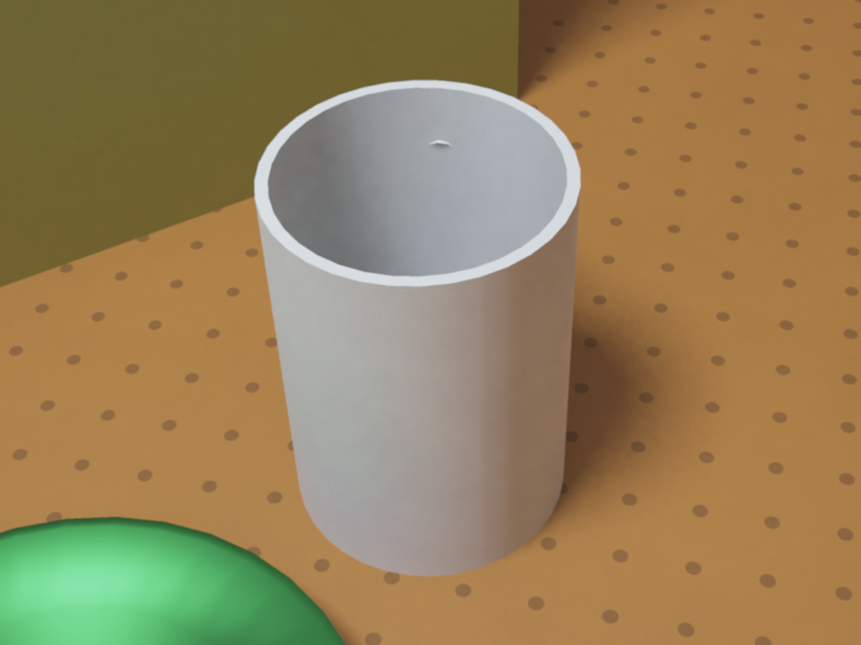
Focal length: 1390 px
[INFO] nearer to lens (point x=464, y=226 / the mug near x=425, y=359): The mug near x=425, y=359.
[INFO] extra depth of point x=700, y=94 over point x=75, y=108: 9 centimeters.
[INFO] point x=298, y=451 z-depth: 37 centimeters.
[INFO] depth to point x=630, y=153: 49 centimeters.
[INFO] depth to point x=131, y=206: 46 centimeters.
